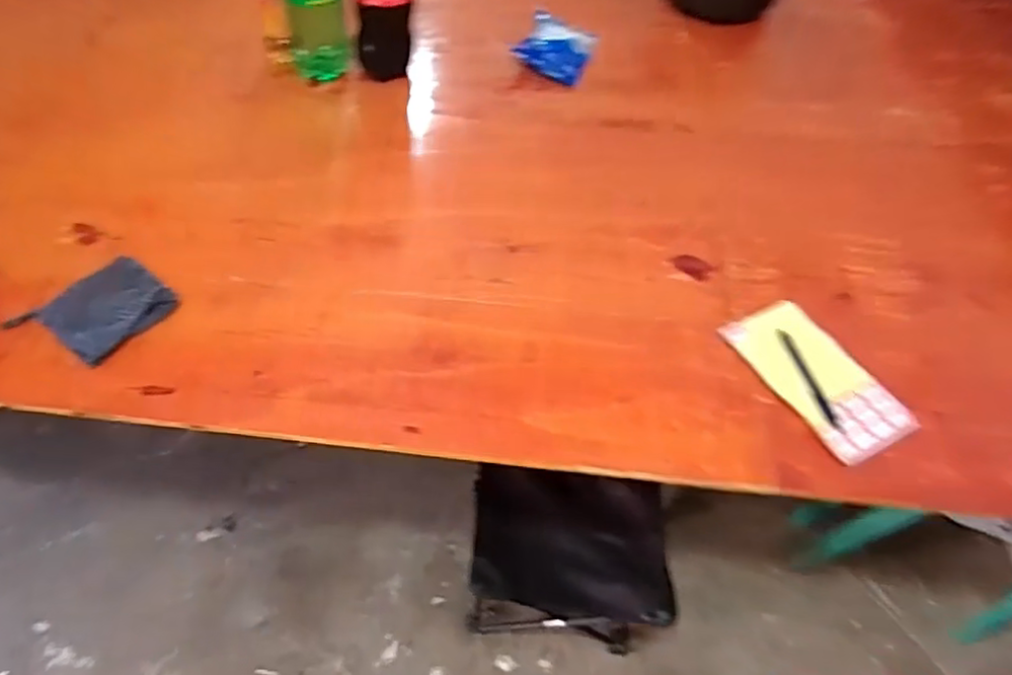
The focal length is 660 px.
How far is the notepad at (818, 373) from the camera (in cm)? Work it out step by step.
Edge pixels: (756, 311), (887, 448)
True size ≈ 23.3 cm
Size in the image = √((887 − 756)² + (448 − 311)²) = 190 px
Distance from the camera = focal length × true size / size in the image = 660 × 23.3 / 190 = 80.9 cm
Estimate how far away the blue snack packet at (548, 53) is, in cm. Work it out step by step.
Edge pixels: (517, 43), (581, 77)
True size ≈ 12.9 cm
Size in the image = √((581 − 517)² + (77 − 43)²) = 72 px
Distance from the camera = focal length × true size / size in the image = 660 × 12.9 / 72 = 118.2 cm
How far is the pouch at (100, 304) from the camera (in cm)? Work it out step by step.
Edge pixels: (6, 328), (132, 258)
True size ≈ 18.8 cm
Size in the image = √((132 − 6)² + (328 − 258)²) = 144 px
Distance from the camera = focal length × true size / size in the image = 660 × 18.8 / 144 = 86.2 cm
